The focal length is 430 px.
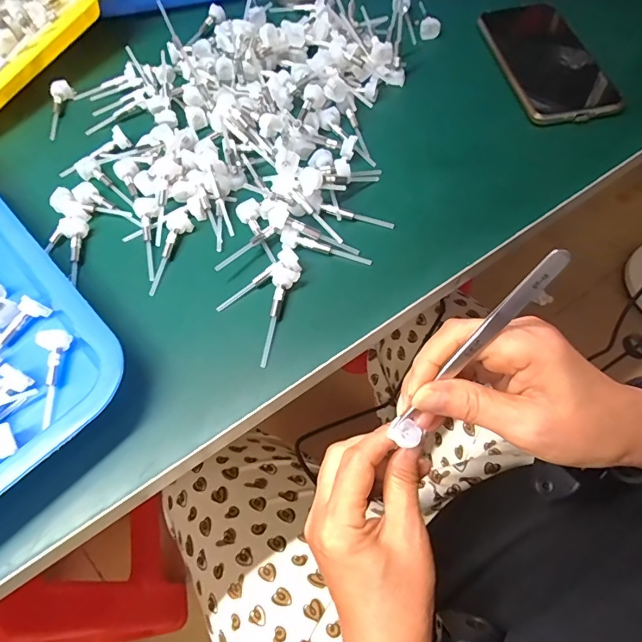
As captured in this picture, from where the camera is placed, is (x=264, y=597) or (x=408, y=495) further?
(x=264, y=597)

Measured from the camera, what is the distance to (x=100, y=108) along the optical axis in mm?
417

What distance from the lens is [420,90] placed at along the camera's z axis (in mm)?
401

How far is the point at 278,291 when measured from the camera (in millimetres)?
294

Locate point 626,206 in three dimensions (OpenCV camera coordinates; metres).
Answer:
(0.850, -0.320, 1.206)

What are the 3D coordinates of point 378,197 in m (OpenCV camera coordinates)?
(0.044, -0.096, 0.337)

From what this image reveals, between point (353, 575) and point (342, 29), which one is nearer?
point (353, 575)

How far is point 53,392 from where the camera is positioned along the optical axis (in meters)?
0.273

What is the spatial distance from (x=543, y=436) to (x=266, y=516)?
32.2cm

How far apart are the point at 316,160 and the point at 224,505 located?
361mm

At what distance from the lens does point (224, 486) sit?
480 mm

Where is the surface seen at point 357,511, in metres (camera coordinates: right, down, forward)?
(0.020, 0.104, 0.237)

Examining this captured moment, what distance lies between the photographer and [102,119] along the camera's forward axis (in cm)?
40.5

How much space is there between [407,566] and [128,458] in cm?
16.7

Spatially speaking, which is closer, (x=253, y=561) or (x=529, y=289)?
(x=529, y=289)

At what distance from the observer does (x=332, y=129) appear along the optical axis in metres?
0.371

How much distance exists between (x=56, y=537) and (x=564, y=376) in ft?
0.912

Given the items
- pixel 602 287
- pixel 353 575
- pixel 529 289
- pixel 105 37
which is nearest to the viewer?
pixel 529 289

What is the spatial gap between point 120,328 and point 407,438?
0.205m

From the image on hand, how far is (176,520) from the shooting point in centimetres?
49.3

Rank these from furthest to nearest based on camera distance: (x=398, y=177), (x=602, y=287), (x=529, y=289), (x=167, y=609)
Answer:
1. (x=602, y=287)
2. (x=167, y=609)
3. (x=398, y=177)
4. (x=529, y=289)

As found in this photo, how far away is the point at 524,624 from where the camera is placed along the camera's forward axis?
0.854 feet

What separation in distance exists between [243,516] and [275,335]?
0.850 ft
